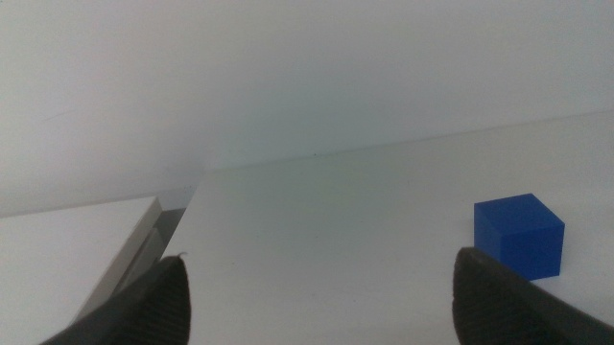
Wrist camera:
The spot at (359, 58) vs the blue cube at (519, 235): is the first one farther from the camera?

yes

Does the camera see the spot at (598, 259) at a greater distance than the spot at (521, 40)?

no

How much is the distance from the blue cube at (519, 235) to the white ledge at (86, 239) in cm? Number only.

48.3

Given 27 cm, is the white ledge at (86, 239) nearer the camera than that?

no

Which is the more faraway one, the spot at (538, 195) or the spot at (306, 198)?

spot at (306, 198)

